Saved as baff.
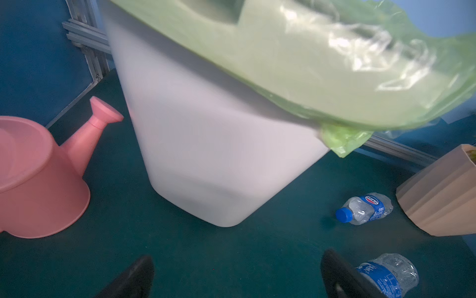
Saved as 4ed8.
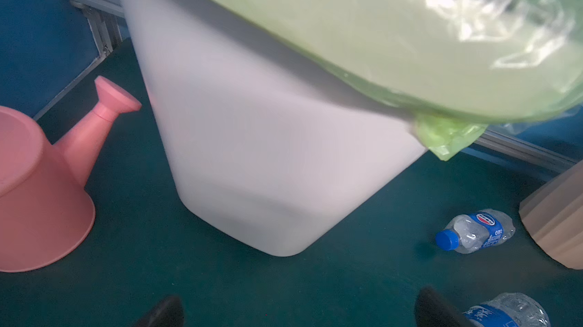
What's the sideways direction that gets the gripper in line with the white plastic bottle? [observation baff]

right

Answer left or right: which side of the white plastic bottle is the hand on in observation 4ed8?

left

